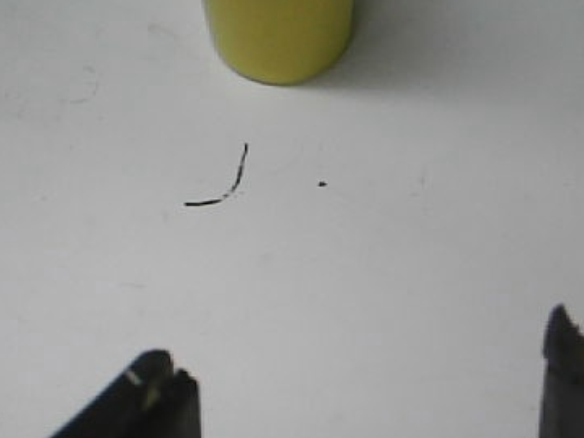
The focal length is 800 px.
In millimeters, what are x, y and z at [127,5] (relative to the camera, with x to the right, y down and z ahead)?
(-74, -96, 364)

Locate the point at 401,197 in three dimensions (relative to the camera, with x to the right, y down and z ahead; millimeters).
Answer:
(45, -9, 328)

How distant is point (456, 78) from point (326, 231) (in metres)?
0.09

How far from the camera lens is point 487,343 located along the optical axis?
306mm

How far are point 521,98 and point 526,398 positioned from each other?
12.9 cm

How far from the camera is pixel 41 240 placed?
327 millimetres

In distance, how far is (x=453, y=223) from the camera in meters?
0.32

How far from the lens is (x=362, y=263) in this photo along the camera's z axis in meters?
0.32

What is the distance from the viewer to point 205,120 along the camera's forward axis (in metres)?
0.34

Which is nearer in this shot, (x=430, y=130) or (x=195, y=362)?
(x=195, y=362)

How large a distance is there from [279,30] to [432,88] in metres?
0.08

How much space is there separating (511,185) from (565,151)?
0.03m

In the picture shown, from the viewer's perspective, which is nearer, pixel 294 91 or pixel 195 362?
pixel 195 362

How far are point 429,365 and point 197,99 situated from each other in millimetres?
149

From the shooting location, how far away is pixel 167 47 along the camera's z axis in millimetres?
356

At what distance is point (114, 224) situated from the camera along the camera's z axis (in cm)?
32.8

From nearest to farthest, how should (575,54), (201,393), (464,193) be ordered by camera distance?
1. (201,393)
2. (464,193)
3. (575,54)

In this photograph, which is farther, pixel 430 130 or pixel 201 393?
pixel 430 130

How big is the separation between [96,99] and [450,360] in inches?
7.23

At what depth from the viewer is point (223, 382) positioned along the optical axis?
0.30 metres

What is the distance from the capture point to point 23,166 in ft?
1.11

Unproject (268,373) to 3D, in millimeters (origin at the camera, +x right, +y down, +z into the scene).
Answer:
(-9, 58, 306)

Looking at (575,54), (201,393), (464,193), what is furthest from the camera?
(575,54)
